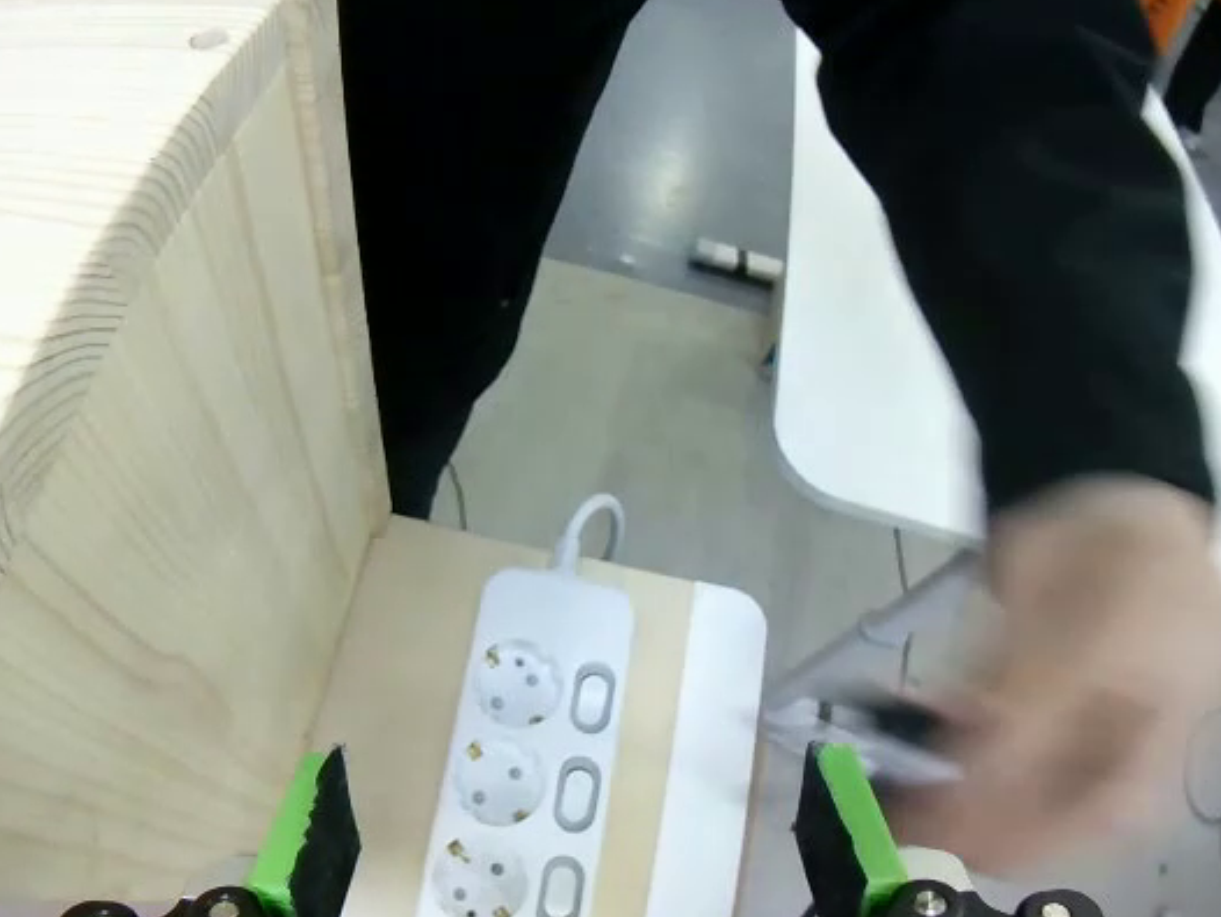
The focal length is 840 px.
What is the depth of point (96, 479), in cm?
13.7
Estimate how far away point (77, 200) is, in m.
0.120
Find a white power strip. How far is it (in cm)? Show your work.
Position in the image: (525, 785)
Edges: (449, 765), (610, 790)
Apparent size = √((610 − 449)² + (790 − 765)²) = 163 px
True size ≈ 6.7 cm
Depth = focal length × true size ÷ apparent size = 840 × 6.7 ÷ 163 = 34.5 cm
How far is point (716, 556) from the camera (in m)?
1.483
